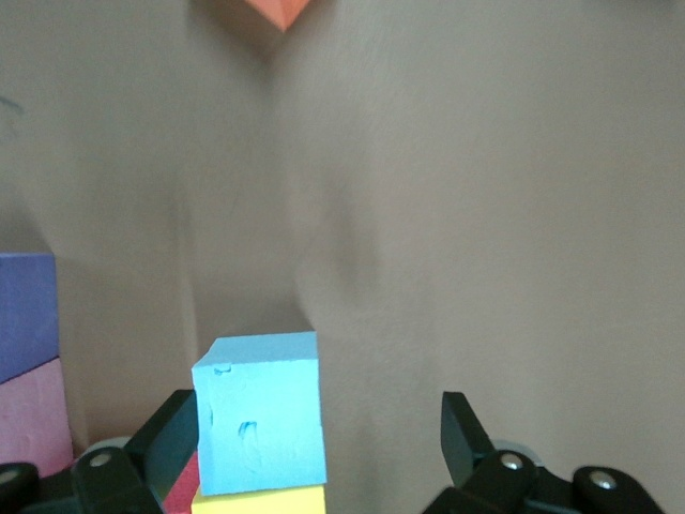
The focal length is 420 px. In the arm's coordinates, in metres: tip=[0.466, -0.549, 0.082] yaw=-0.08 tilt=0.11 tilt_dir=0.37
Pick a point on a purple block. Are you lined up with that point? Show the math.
Purple block: at (23, 317)
Spot straight below the gripper: (319, 412)
Offset right in the image: about -0.146 m
Offset up in the image: about 0.035 m
Image right, in the arm's axes = (cos(yaw), sin(yaw)) = (cos(-0.08), sin(-0.08)) = (0.997, -0.080)
Image up, in the arm's axes = (-sin(yaw), cos(yaw)) = (0.080, 0.997)
Move = offset right * image right + offset up * image up = -0.146 * (0.997, -0.080) + 0.035 * (0.080, 0.997) = (-0.143, 0.047) m
Goal = tip + move = (0.466, -0.549) + (-0.143, 0.047) = (0.323, -0.502) m
Distance to move = sqrt((-0.143)^2 + 0.047^2) = 0.151 m
Lined up (within 0.02 m)? 0.151 >= 0.02, so no
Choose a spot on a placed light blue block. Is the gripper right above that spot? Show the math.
Placed light blue block: at (259, 412)
Spot straight below the gripper: (319, 412)
Offset right in the image: about -0.024 m
Offset up in the image: about 0.001 m
Image right, in the arm's axes = (cos(yaw), sin(yaw)) = (cos(-0.08), sin(-0.08)) = (0.997, -0.080)
Image up, in the arm's axes = (-sin(yaw), cos(yaw)) = (0.080, 0.997)
Move = offset right * image right + offset up * image up = -0.024 * (0.997, -0.080) + 0.001 * (0.080, 0.997) = (-0.024, 0.003) m
Goal = tip + move = (0.466, -0.549) + (-0.024, 0.003) = (0.442, -0.546) m
Distance to move = sqrt((-0.024)^2 + 0.003^2) = 0.024 m
Lined up (within 0.02 m)? 0.024 >= 0.02, so no
